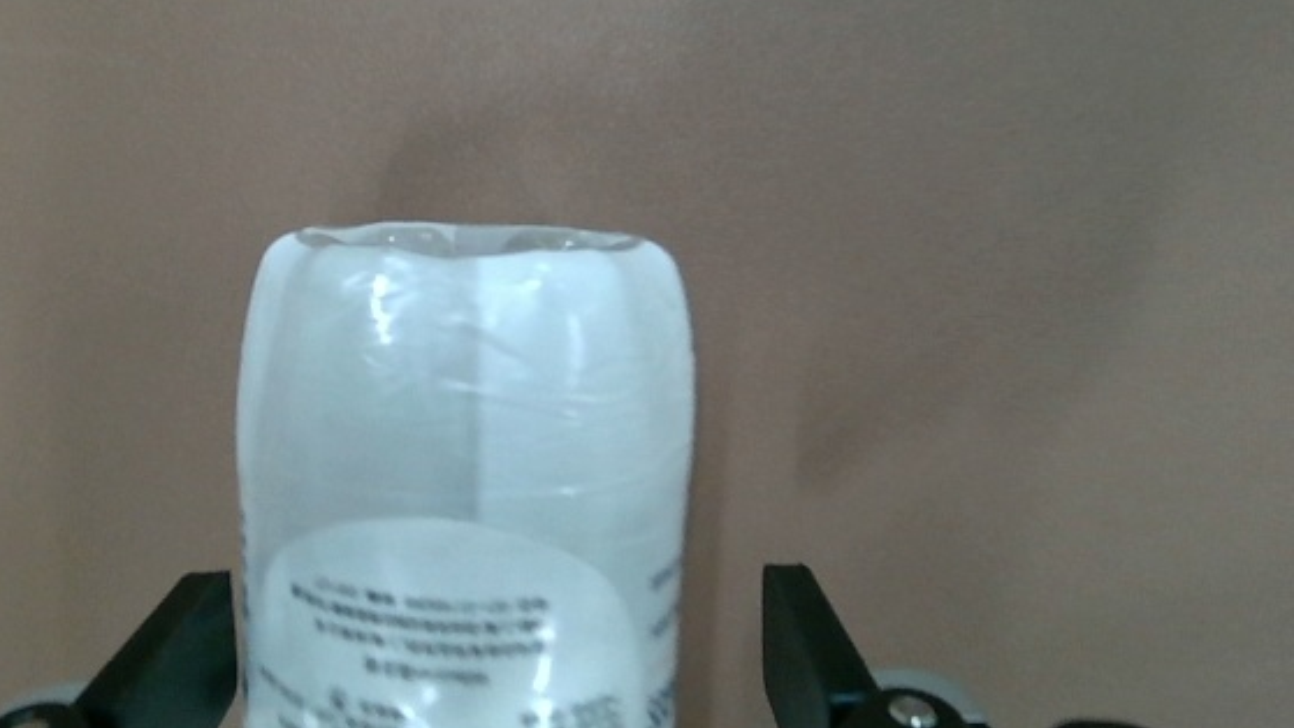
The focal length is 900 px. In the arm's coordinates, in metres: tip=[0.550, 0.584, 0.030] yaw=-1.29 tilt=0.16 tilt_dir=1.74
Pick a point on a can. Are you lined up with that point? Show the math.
Can: pixel (469, 416)
Where the gripper would land: (498, 583)
Gap right in the picture ~ 0.003 m
Gap up in the picture ~ 0.041 m
Picture right, in the arm's axes = (cos(yaw), sin(yaw)) = (cos(-1.29), sin(-1.29)) = (0.277, -0.961)
Picture up, in the arm's axes = (-sin(yaw), cos(yaw)) = (0.961, 0.277)
Move = gap right * picture right + gap up * picture up = 0.003 * (0.277, -0.961) + 0.041 * (0.961, 0.277) = (0.040, 0.008) m
Goal = tip + move = (0.550, 0.584) + (0.040, 0.008) = (0.590, 0.592) m
Distance to move = sqrt(0.040**2 + 0.008**2) = 0.041 m
Lined up (within 0.02 m)? 0.041 >= 0.02, so no
